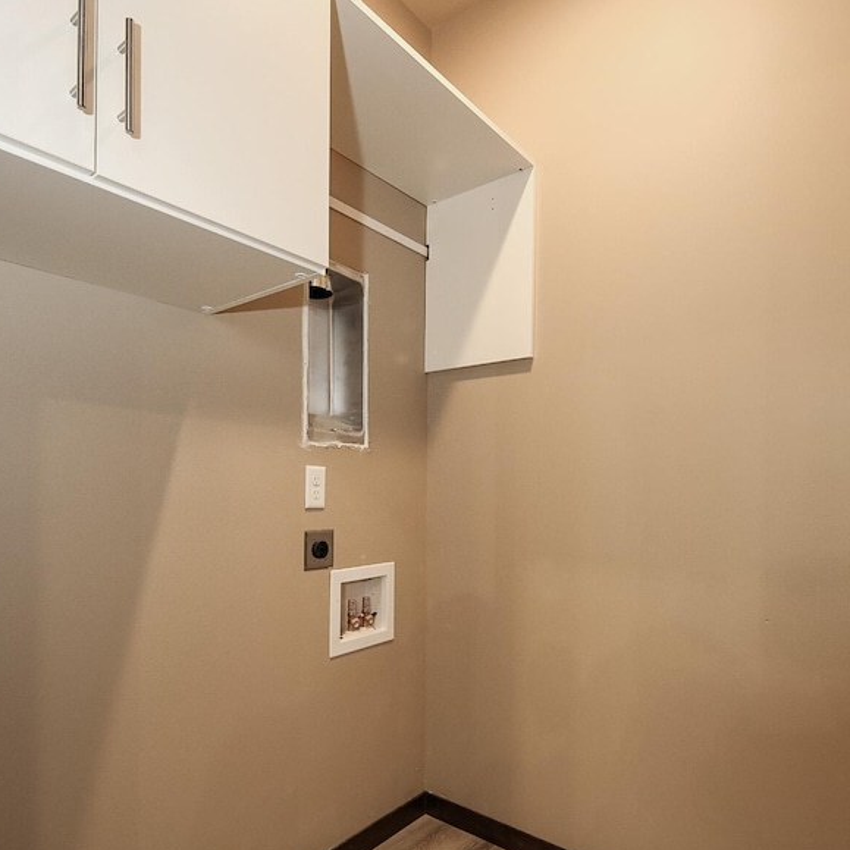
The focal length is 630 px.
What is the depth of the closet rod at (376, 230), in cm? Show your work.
Edges: (329, 203), (429, 252)
True span ≈ 37.7 cm
Apparent span = √((429 − 329)² + (252 − 203)²) = 111 px
Depth = focal length × true span ÷ apparent span = 630 × 37.7 ÷ 111 = 214.0 cm
